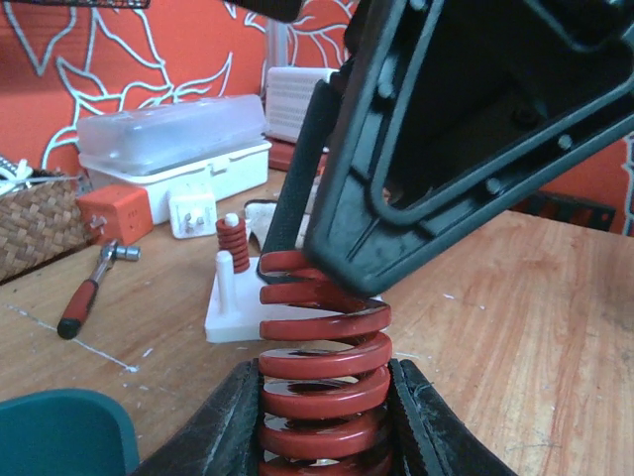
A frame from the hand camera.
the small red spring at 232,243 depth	0.38 metres
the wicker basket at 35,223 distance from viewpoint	0.40 metres
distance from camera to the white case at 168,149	0.52 metres
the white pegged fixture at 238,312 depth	0.34 metres
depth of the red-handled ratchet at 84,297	0.35 metres
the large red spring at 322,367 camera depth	0.07 metres
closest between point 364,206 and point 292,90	point 364,206
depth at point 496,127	0.11 metres
